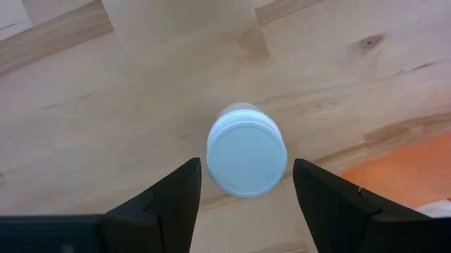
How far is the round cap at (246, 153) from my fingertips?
0.5 inches
